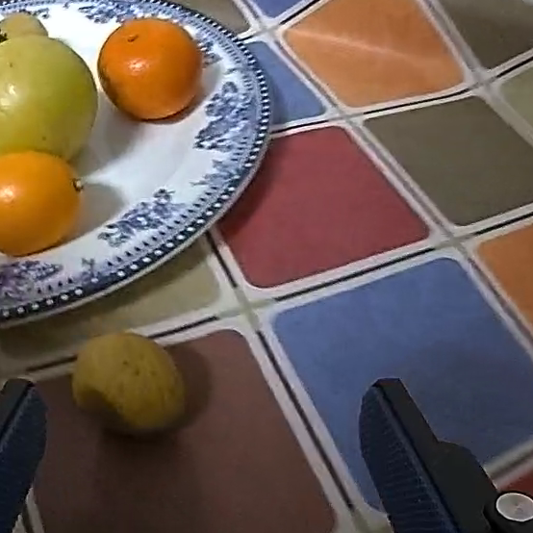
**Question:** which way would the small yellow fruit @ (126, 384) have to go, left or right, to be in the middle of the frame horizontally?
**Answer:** right

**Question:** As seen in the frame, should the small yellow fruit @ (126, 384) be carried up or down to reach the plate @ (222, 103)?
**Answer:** up

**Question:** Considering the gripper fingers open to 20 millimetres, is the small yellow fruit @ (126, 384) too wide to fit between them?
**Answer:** yes

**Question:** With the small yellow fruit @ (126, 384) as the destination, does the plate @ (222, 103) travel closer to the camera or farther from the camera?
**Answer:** closer

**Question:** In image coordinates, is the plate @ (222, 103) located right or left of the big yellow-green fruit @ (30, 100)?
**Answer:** right

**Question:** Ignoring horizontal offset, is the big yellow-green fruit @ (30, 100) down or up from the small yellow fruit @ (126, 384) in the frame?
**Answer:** up

